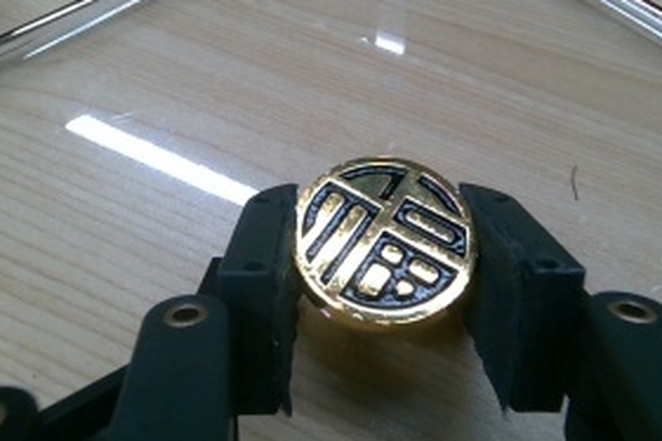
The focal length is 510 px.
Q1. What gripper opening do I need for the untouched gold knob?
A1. about 28 millimeters

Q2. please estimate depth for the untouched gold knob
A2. about 79 millimeters

